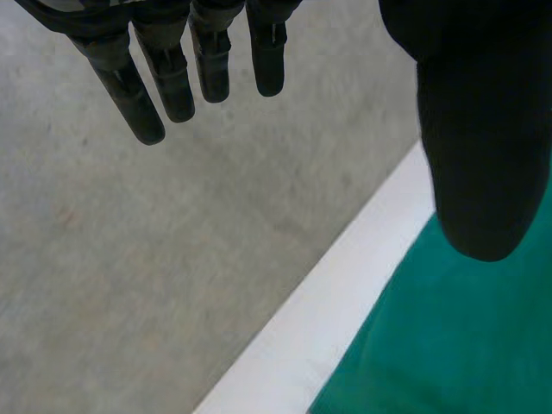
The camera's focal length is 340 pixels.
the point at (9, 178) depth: 56 centimeters
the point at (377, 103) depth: 84 centimeters
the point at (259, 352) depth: 62 centimeters
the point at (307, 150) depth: 76 centimeters
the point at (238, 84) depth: 72 centimeters
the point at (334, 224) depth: 76 centimeters
